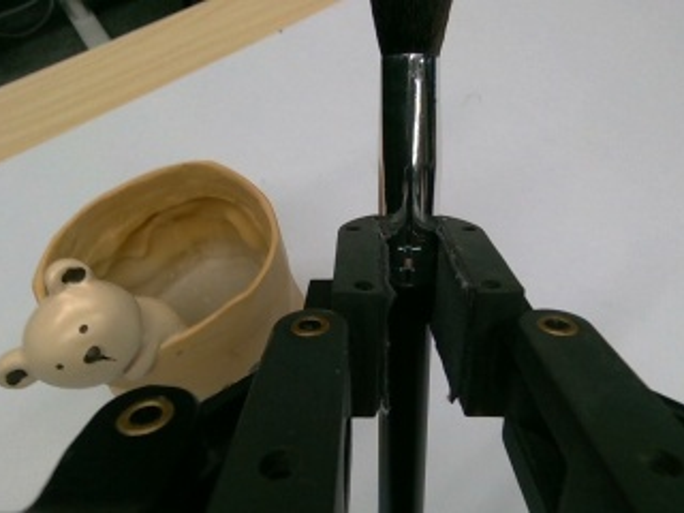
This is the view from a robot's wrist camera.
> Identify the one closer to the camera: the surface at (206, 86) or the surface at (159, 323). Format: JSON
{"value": "surface at (159, 323)"}
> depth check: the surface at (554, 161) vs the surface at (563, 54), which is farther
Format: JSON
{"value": "surface at (563, 54)"}
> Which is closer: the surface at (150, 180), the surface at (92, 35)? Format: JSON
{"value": "surface at (150, 180)"}
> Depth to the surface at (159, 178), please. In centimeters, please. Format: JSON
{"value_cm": 16.7}
